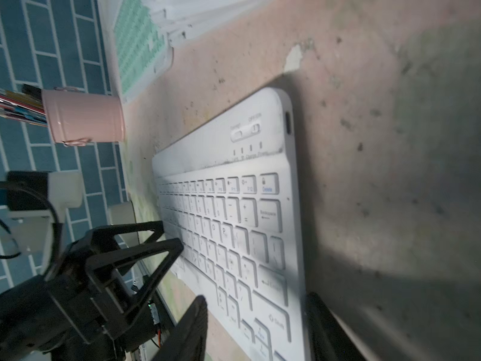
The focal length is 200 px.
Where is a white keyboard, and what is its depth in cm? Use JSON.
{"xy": [226, 181], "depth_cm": 12.2}
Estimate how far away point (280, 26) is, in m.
0.092
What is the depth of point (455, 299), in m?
0.060
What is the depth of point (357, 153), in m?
0.075
